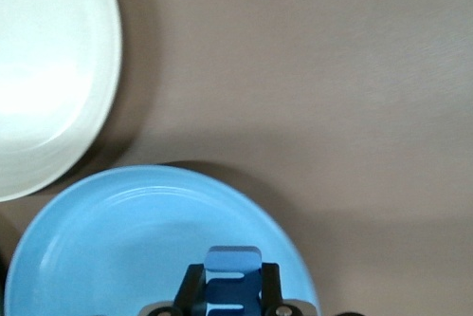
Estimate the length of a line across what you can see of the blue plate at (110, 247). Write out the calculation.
Actual size ≈ 17.8 cm
Edges: (8, 272), (278, 226)
Size in the image = √((278 - 8)² + (272 - 226)²) = 274 px
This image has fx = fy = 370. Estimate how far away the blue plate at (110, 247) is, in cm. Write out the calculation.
Depth = focal length · actual size / size in the image = 370 · 17.8 / 274 = 24.0 cm
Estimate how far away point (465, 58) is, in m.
0.217
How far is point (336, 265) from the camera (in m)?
0.237
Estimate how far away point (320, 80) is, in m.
0.227
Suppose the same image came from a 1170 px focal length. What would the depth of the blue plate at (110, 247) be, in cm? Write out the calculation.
Depth = focal length · actual size / size in the image = 1170 · 17.8 / 274 = 76.0 cm
